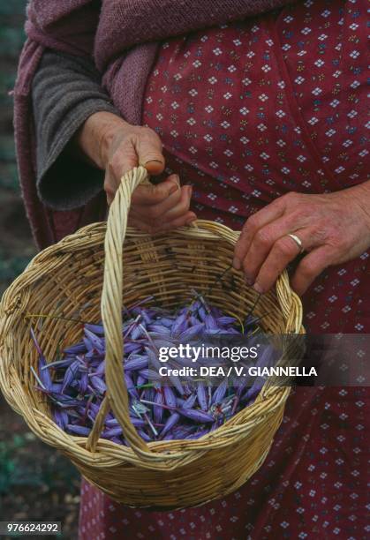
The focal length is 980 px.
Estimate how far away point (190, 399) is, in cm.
101.4
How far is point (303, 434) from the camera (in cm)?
108.1
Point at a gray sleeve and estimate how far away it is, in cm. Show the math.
Location: (60, 124)
Edge pixels: (64, 209), (65, 54)
Apparent span = sqrt((65 - 64)^2 + (209 - 54)^2) = 155 px
Real span: about 17.8 cm
Distance = focal length * real span / apparent span = 980 * 17.8 / 155 = 112.5 cm
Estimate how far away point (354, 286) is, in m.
1.040
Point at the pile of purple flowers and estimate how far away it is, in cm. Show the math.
Location: (144, 376)
Edge pixels: (38, 388), (262, 381)
Apparent span = sqrt((262 - 38)^2 + (388 - 381)^2) = 224 px
Real span: about 23.5 cm
Distance = focal length * real span / apparent span = 980 * 23.5 / 224 = 102.8 cm
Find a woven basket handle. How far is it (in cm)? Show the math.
Location: (115, 307)
Edge pixels: (123, 177), (136, 453)
Apparent span = sqrt((136 - 123)^2 + (453 - 177)^2) = 276 px
Real span: about 23.8 cm
Distance = focal length * real span / apparent span = 980 * 23.8 / 276 = 84.5 cm
